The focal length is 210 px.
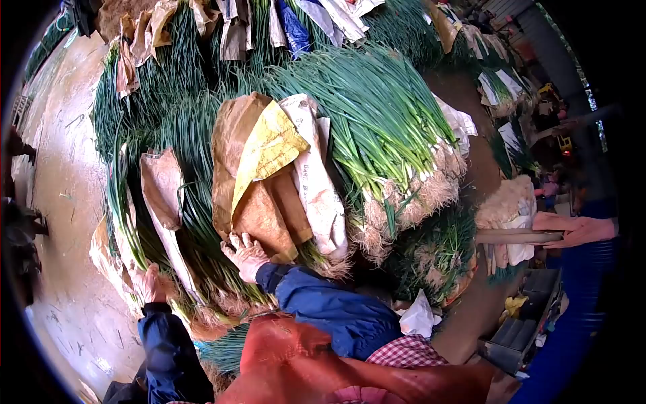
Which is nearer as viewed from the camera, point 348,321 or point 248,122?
point 348,321

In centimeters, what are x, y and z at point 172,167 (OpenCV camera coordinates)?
(-44.2, -7.1, 51.3)

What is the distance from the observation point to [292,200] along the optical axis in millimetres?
608

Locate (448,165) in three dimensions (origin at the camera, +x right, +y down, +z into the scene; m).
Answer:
(0.461, -0.089, 0.623)

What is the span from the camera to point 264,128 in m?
0.527

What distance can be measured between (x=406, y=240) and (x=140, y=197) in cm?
136.0

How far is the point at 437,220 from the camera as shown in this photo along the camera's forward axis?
4.071 ft

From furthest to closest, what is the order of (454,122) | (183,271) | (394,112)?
(454,122)
(394,112)
(183,271)

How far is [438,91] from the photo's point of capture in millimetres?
1825

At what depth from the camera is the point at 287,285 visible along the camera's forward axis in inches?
13.45

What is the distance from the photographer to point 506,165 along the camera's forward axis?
1.921 meters

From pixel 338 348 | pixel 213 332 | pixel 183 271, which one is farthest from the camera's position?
pixel 213 332

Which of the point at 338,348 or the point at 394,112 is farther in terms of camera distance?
the point at 394,112

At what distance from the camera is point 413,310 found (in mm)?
1049

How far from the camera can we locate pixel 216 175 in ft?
1.706

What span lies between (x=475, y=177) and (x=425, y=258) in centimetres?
131.9

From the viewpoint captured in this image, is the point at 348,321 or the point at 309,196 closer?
the point at 348,321

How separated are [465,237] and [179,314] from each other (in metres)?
1.726

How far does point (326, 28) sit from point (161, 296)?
152.2cm

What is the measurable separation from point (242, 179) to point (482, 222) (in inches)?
84.68

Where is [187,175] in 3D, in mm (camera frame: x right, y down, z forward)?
(-380, -42, 517)

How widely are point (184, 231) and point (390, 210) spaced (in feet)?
2.042

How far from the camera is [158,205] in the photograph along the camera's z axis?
44.0 centimetres
